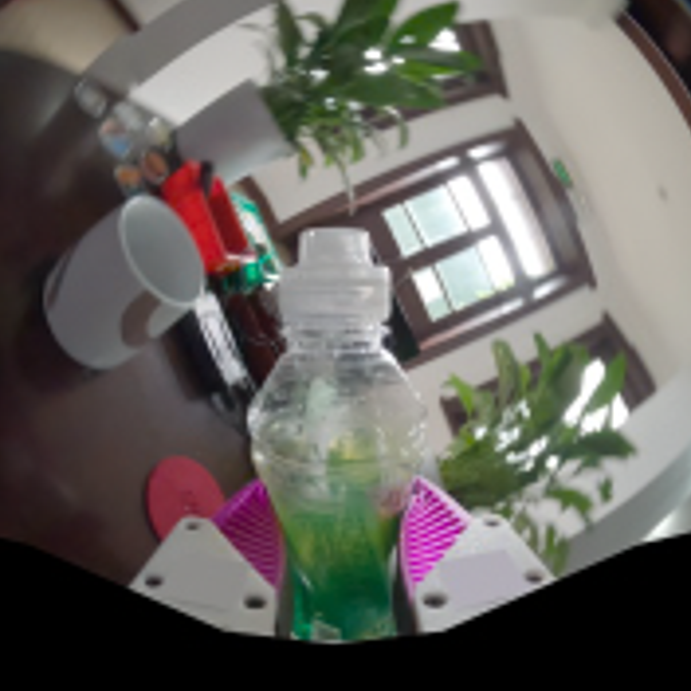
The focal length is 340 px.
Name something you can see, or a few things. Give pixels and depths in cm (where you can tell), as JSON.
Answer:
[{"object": "dark table", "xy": [53, 445]}, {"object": "white cup", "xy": [162, 249], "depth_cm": 21.9}, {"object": "clear plastic bottle", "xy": [335, 406]}, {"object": "dark-framed window", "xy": [445, 229]}]

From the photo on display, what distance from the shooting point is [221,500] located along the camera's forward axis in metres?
0.26

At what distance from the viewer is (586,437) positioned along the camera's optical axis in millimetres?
436

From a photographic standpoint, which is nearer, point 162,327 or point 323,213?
point 162,327

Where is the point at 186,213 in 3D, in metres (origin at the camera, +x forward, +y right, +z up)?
(0.354, -0.188, 0.155)

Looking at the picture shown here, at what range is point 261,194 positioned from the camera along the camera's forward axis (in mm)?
3212

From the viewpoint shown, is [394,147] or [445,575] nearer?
[445,575]

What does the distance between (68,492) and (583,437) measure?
633 millimetres

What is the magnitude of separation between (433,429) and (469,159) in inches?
113.51

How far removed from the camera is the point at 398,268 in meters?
3.49

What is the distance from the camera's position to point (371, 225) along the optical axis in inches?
135.52

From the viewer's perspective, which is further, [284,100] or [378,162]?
[378,162]

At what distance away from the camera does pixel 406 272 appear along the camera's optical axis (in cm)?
348.3

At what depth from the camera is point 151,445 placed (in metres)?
0.22

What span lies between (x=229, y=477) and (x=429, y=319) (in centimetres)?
340.9

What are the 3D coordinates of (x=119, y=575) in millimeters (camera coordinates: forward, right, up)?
(134, -135, -142)

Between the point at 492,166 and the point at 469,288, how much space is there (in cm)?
138.4

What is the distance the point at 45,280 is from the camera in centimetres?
16.5
